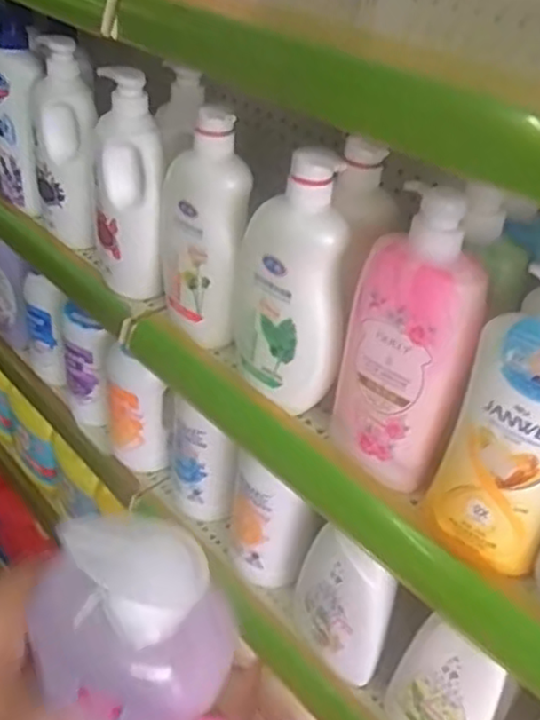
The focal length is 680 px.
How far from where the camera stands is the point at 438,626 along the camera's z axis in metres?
0.595

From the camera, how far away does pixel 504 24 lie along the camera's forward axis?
64.8 cm

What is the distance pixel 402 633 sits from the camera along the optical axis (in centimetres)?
67.7

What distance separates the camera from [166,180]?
0.603 m

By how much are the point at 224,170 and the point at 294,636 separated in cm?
49.9

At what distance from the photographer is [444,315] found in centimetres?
45.7

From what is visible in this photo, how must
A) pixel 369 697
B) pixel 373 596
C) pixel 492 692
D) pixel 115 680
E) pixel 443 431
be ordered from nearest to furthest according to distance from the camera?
pixel 115 680, pixel 443 431, pixel 492 692, pixel 373 596, pixel 369 697

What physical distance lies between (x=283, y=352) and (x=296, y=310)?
1.65 inches

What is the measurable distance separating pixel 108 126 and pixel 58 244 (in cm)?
17.0

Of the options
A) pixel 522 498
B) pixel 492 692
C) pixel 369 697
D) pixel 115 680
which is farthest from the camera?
pixel 369 697

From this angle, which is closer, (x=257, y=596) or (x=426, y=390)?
(x=426, y=390)

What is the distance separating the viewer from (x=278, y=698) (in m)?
0.851

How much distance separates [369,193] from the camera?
0.542 metres

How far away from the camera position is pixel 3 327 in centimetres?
103.8

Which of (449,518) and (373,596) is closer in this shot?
(449,518)

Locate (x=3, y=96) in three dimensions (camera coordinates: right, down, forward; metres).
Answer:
(-0.306, -0.303, 0.751)

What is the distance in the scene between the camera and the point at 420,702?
0.638 m

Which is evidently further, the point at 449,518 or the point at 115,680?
the point at 449,518

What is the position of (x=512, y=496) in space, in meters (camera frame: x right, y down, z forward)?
(0.159, 0.089, 0.463)

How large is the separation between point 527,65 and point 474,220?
287 millimetres

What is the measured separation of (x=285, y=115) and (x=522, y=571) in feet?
1.190

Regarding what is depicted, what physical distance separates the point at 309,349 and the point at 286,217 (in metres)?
0.109

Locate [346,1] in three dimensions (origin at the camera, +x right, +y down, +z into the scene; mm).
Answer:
(86, -402, 733)
